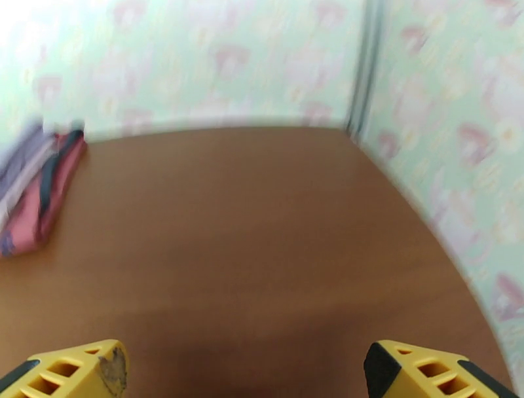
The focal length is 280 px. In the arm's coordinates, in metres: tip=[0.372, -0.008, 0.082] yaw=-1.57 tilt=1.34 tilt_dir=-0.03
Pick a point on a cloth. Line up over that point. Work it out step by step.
Cloth: at (28, 228)
Spot straight below the gripper: (248, 393)
Error right in the image ≈ -0.212 m
Error up in the image ≈ 0.101 m
Image right, in the arm's axes = (cos(yaw), sin(yaw)) = (cos(-1.57), sin(-1.57)) = (0.001, -1.000)
Image up, in the arm's axes = (-sin(yaw), cos(yaw)) = (1.000, 0.001)
Move = error right · image right + error up · image up = -0.212 · (0.001, -1.000) + 0.101 · (1.000, 0.001) = (0.101, 0.212) m
New position = tip + move = (0.372, -0.008) + (0.101, 0.212) = (0.473, 0.204) m
Distance to move = √(0.101² + 0.212²) = 0.235 m
Already lined up (within 0.02 m)? 0.235 ≥ 0.02, so no
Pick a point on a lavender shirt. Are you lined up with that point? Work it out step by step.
Lavender shirt: at (28, 148)
Spot straight below the gripper: (248, 393)
Error right in the image ≈ -0.290 m
Error up in the image ≈ 0.211 m
Image right, in the arm's axes = (cos(yaw), sin(yaw)) = (cos(-1.57), sin(-1.57)) = (0.001, -1.000)
Image up, in the arm's axes = (-sin(yaw), cos(yaw)) = (1.000, 0.001)
Move = error right · image right + error up · image up = -0.290 · (0.001, -1.000) + 0.211 · (1.000, 0.001) = (0.211, 0.290) m
New position = tip + move = (0.372, -0.008) + (0.211, 0.290) = (0.583, 0.282) m
Distance to move = √(0.211² + 0.290²) = 0.359 m
Lined up (within 0.02 m)? 0.359 ≥ 0.02, so no
